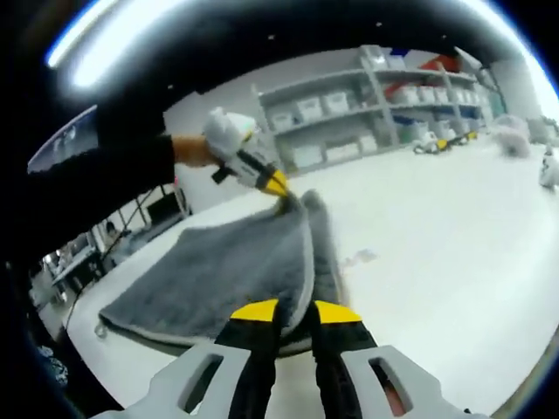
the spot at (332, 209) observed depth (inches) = 13.3
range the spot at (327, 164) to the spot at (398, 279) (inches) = 90.3
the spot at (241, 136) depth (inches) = 10.1
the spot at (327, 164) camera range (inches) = 89.3
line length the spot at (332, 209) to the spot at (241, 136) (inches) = 8.0
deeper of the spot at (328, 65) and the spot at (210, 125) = spot at (328, 65)
